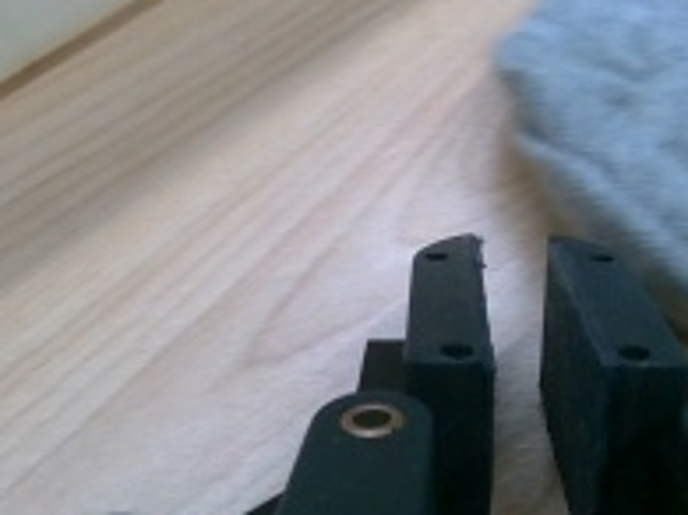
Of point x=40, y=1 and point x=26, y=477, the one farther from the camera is point x=40, y=1.
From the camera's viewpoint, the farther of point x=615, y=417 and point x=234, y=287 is point x=234, y=287.
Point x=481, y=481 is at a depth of 7.6 cm.
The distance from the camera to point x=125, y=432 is 11.7 cm.
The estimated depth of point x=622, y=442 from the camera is 6.9 cm.
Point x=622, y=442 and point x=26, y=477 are 8.7 cm apart.
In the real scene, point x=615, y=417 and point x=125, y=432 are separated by 7.6 cm, point to point.
